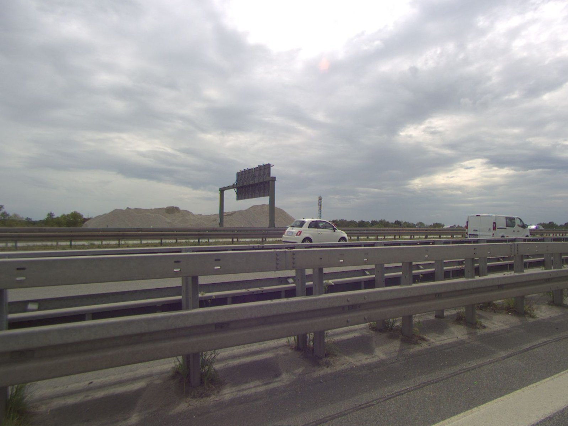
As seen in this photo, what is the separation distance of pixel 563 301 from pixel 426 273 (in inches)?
123

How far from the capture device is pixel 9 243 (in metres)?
16.9

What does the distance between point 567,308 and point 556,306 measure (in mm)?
157

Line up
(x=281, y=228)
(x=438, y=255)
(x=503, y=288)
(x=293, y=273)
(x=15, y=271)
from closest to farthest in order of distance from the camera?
(x=293, y=273) < (x=438, y=255) < (x=503, y=288) < (x=15, y=271) < (x=281, y=228)

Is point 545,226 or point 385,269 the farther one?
point 545,226

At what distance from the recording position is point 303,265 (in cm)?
338

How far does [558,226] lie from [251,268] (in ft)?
180

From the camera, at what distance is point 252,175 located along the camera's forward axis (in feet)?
161

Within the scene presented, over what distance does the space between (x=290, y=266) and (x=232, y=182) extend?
165 ft

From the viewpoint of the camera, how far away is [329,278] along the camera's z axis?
480cm

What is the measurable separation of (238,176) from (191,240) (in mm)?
34239

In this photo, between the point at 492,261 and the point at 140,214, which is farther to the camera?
the point at 140,214

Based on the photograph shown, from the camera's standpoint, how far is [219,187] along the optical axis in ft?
186

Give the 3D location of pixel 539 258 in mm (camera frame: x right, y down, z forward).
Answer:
(5655, 962, 7676)

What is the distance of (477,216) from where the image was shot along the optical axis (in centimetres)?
2015

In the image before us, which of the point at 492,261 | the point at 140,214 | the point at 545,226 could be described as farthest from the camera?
the point at 140,214

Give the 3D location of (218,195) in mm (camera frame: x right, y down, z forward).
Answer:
(-10590, -2728, 56747)

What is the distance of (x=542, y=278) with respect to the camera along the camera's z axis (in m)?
5.42

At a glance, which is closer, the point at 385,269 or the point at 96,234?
the point at 385,269

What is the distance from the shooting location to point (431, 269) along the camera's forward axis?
549 centimetres

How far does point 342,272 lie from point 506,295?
230cm

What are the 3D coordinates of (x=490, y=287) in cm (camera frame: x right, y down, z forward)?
(278, 97, 468)

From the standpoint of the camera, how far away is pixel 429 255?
14.3ft
